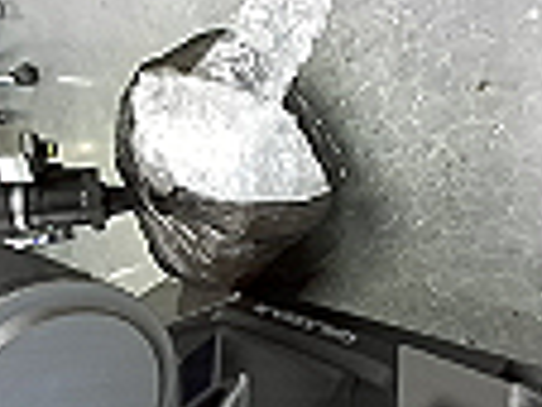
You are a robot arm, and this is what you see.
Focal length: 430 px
Operator: Checking: how far is the spot at x=31, y=337 from my camera right now in cm? No need to be exact.
Robot: The photo places the spot at x=31, y=337 at a depth of 23 cm.
Operator: How far away from the viewer does the spot at x=45, y=122 sit in cm? No need to be exact.
Robot: The distance from the camera to the spot at x=45, y=122 is 146 cm.
Operator: Find the depth of the spot at x=16, y=299. [cm] No need to be exact.
Robot: Measured from the camera, the spot at x=16, y=299 is 24 cm away.
